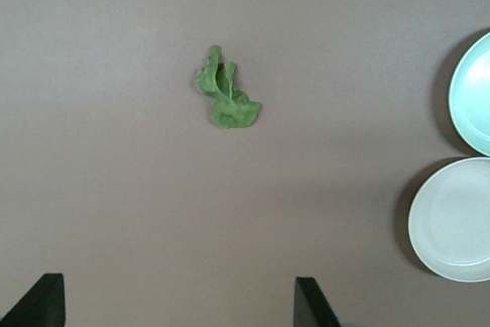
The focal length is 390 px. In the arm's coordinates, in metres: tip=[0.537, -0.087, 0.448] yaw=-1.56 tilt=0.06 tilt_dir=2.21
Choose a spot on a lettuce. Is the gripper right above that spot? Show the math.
Lettuce: at (228, 89)
Where the gripper would land: (212, 152)
Gap right in the picture ~ 0.026 m
Gap up in the picture ~ 0.097 m
Picture right, in the arm's axes = (cos(yaw), sin(yaw)) = (cos(-1.56), sin(-1.56)) = (0.011, -1.000)
Picture up, in the arm's axes = (-sin(yaw), cos(yaw)) = (1.000, 0.011)
Move = gap right * picture right + gap up * picture up = 0.026 * (0.011, -1.000) + 0.097 * (1.000, 0.011) = (0.097, -0.025) m
New position = tip + move = (0.537, -0.087) + (0.097, -0.025) = (0.634, -0.112) m
Distance to move = sqrt(0.097**2 + (-0.025)**2) = 0.100 m
Lined up (within 0.02 m)? 0.100 >= 0.02, so no
